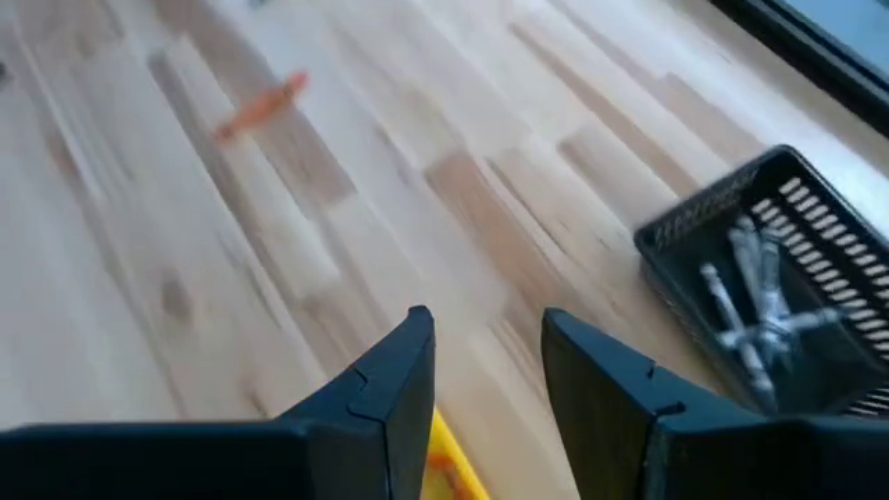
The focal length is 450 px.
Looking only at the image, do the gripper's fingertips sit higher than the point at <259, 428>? Yes.
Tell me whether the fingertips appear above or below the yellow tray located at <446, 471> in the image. Above.
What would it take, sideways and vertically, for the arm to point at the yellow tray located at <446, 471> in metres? 0.01m to the left, 0.16m down.
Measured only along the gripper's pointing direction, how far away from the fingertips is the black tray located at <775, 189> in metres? Around 0.18m.
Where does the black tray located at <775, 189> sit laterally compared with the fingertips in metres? 0.19m to the right.
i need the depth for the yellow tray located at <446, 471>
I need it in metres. Around 0.26m.
